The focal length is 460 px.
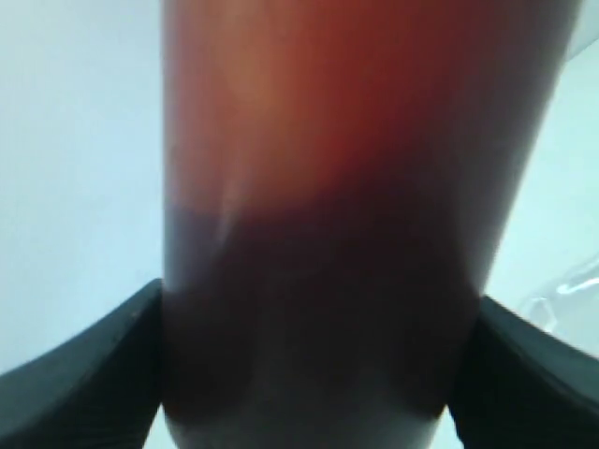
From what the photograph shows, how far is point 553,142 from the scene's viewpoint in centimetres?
40.0

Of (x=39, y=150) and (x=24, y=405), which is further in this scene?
(x=39, y=150)

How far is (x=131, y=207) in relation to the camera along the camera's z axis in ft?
1.18

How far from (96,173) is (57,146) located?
31 millimetres

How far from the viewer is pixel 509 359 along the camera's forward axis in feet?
0.27

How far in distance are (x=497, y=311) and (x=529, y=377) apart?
0.70 inches

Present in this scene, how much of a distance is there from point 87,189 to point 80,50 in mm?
98

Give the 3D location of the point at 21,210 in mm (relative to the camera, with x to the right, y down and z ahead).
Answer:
(-200, 5, 337)

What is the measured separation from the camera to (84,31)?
12.11 inches

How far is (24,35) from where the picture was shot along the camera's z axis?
301mm

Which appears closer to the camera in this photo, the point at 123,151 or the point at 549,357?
the point at 549,357

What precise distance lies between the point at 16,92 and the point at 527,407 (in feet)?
1.12

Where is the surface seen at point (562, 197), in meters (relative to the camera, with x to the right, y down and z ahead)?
(0.194, -0.004, 0.341)

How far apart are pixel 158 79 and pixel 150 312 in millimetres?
268

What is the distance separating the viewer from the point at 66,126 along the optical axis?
0.33 meters

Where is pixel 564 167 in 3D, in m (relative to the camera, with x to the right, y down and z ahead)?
(0.210, -0.028, 0.366)

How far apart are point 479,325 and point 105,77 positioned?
306mm

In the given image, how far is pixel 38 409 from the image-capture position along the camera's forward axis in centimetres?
6.5

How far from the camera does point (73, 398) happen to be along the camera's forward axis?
0.07m

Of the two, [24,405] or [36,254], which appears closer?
[24,405]

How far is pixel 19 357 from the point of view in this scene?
0.38 meters
